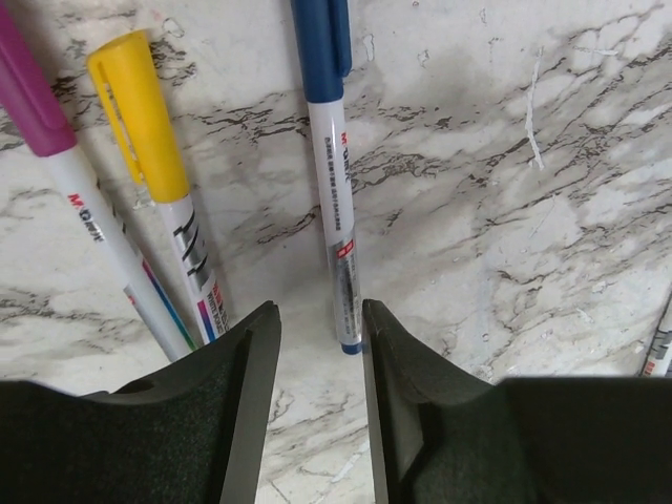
viewer distance to the surface at 149,162	0.107 m
how much farther the surface at 524,34 is than the surface at 612,403	0.091 m
measured depth of the surface at 476,338	0.196 m
which farther the surface at 33,175 vs the surface at 599,83	the surface at 599,83
